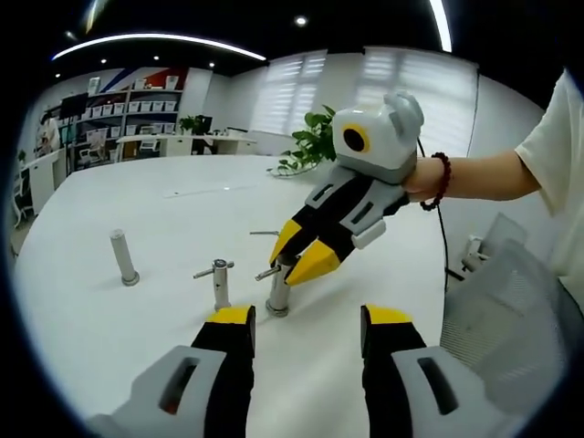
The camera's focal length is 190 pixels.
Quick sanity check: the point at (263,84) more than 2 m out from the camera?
Yes
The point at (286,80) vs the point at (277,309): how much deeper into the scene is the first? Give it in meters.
2.84
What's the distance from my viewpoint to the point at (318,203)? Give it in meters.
0.19
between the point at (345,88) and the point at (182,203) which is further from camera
point at (345,88)
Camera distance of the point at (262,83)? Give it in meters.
3.46
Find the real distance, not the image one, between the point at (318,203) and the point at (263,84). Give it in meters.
4.58
